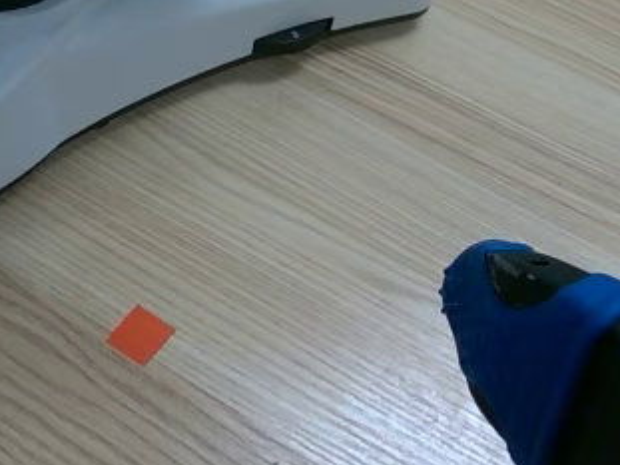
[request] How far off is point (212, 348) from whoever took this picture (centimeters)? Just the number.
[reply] 30.1
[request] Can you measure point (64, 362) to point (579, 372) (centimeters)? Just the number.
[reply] 23.1
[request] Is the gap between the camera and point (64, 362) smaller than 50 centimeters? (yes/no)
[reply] yes
